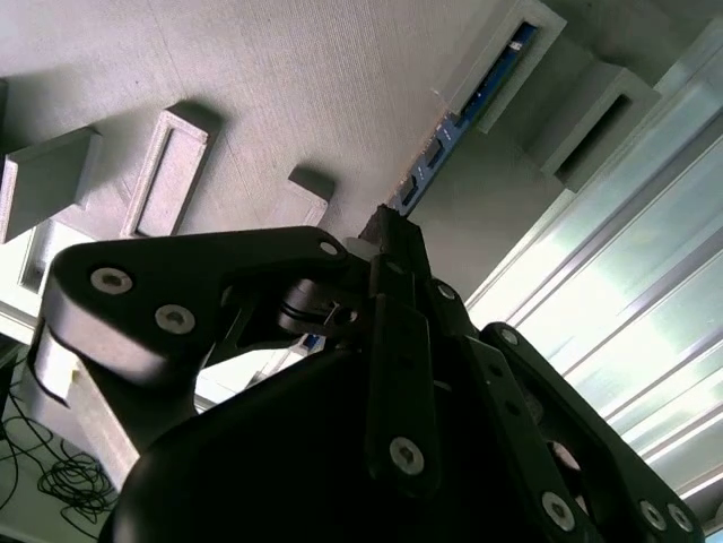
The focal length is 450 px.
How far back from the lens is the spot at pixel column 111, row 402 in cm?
~6.5cm
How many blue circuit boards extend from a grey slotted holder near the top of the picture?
One circuit board.
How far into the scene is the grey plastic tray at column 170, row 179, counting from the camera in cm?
~16.3cm
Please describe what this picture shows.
A black robotic gripper is positioned at the end of a narrow blue circuit board, with several grey holders on a pale grey surface and bright, ribbed translucent panelling to the right.
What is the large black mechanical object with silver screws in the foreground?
It is a robotic gripper.
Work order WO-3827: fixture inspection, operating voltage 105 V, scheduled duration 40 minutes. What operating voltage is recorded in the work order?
The recorded operating voltage is 105 V.
